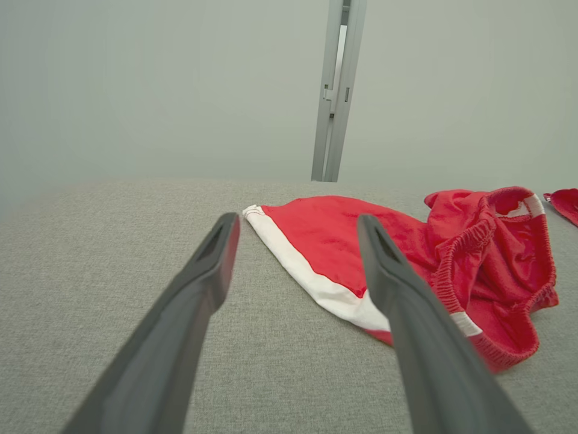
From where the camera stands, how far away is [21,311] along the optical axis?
9.46 inches

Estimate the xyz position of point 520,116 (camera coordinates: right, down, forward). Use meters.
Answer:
(0.655, -0.284, 0.801)

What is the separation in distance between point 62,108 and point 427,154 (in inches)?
38.64

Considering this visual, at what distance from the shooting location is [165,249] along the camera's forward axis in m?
0.316

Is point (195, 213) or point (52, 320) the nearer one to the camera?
point (52, 320)

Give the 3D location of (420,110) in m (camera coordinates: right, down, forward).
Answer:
(0.353, -0.287, 0.771)

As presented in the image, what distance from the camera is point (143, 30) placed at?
641 mm

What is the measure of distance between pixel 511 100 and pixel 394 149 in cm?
33.9

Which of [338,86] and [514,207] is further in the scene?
[338,86]

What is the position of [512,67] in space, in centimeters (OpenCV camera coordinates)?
(58.5, -39.1, 73.2)

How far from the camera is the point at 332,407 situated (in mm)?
201

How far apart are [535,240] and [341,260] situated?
0.597 feet

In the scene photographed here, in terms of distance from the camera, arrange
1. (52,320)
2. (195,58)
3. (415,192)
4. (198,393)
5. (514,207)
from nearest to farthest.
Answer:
(198,393) < (52,320) < (514,207) < (415,192) < (195,58)

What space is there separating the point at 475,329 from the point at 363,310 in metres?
0.081

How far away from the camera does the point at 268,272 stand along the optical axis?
0.295m

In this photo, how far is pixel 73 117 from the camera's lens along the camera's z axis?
0.720 m

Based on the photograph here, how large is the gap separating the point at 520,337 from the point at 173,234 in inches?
13.83

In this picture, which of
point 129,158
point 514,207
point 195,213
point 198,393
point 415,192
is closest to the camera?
point 198,393

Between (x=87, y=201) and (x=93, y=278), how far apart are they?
18.7 cm

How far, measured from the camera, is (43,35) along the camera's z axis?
2.051ft

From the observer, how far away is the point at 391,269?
0.266 feet

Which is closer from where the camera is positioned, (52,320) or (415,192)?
(52,320)

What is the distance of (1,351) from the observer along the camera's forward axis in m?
0.211
